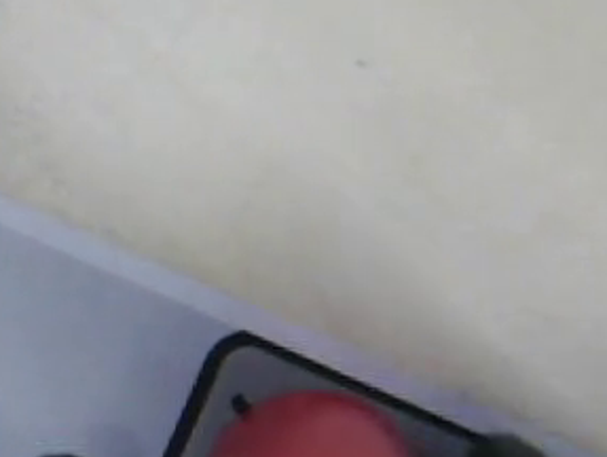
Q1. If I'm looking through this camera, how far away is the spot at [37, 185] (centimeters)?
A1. 15.1

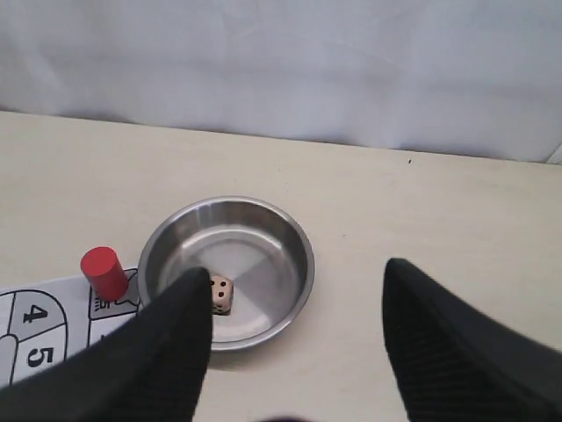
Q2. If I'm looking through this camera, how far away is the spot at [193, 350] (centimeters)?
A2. 9.9

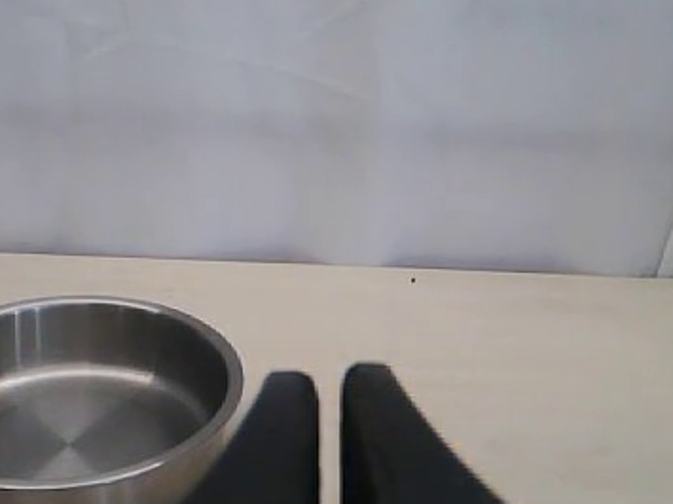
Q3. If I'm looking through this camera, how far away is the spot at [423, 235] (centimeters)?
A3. 74.0

